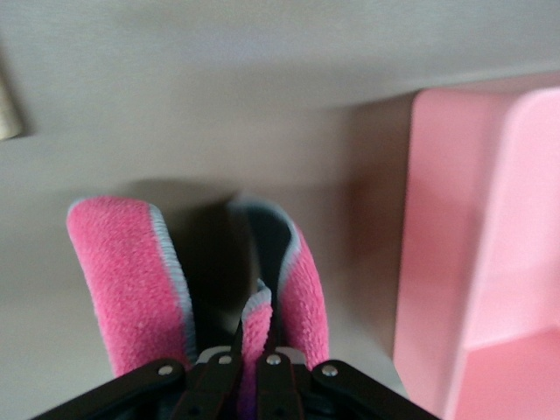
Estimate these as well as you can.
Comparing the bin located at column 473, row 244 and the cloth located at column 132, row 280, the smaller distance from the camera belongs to the cloth.
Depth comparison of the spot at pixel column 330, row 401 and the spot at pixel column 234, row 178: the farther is the spot at pixel column 234, row 178.
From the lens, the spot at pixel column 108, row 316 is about 6.2 inches away.
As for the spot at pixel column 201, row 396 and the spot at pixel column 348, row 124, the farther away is the spot at pixel column 348, row 124.
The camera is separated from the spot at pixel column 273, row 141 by 9.7 inches.
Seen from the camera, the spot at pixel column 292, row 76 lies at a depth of 9.0 inches.
